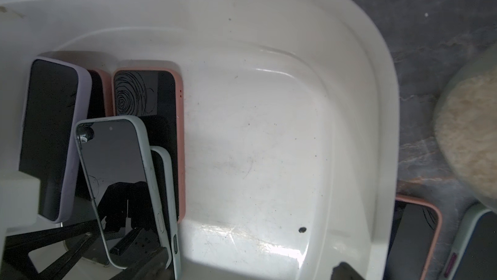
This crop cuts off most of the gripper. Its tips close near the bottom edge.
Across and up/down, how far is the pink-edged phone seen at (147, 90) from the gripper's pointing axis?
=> left: 0.102 m, then up: 0.052 m
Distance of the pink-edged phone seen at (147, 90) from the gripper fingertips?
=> around 0.181 m
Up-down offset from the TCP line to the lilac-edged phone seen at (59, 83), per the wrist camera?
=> up: 0.058 m
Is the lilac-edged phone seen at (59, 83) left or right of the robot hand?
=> left
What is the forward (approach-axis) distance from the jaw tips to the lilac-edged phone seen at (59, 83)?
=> around 0.147 m
